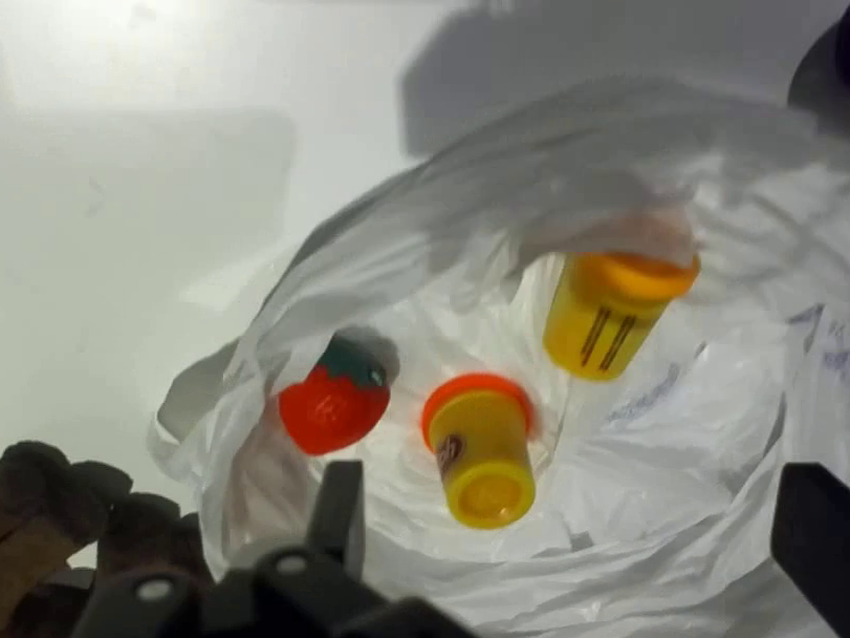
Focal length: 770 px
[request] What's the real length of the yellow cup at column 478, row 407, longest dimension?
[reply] 69 mm
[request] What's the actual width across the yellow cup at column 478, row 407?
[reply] 40 mm
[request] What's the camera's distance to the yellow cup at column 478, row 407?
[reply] 339 mm
